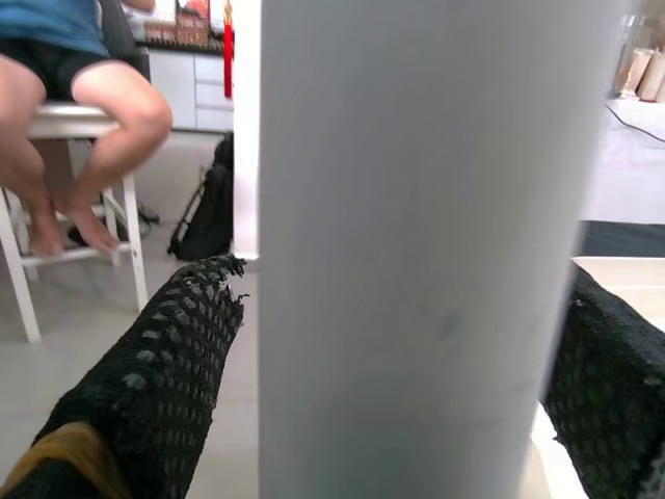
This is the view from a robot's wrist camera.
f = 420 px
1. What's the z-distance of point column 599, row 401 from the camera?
0.064 metres
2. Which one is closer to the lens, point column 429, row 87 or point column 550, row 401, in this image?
point column 429, row 87
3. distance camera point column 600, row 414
0.064 metres
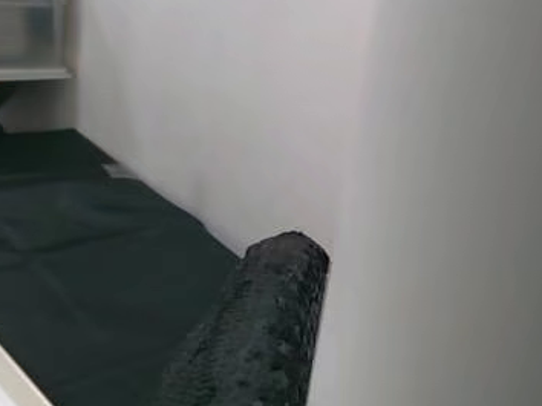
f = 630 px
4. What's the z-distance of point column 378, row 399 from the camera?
0.050 metres
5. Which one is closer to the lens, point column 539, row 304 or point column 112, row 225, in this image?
point column 539, row 304
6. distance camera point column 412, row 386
0.048 metres
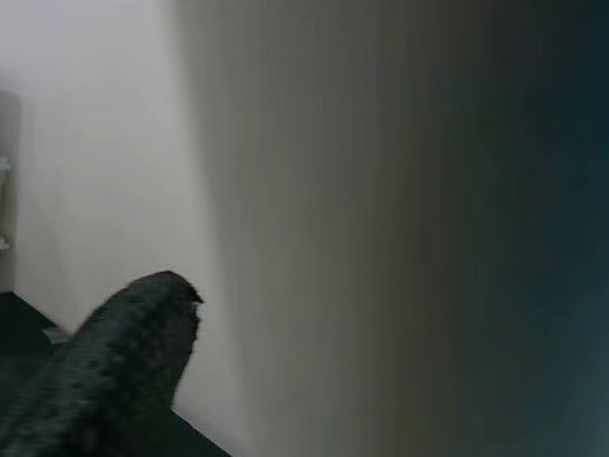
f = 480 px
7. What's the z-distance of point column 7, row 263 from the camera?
0.943 metres
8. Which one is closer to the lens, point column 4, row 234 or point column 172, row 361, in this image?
point column 172, row 361
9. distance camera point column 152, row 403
0.070 metres
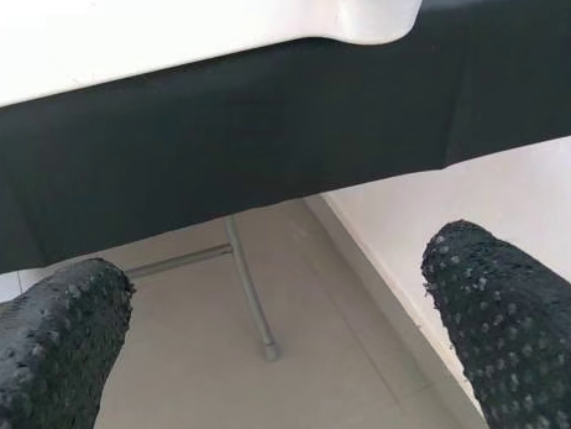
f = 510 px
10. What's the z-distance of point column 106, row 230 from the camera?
0.368 metres
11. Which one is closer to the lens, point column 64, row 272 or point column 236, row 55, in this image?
point column 64, row 272
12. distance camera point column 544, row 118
0.405 metres
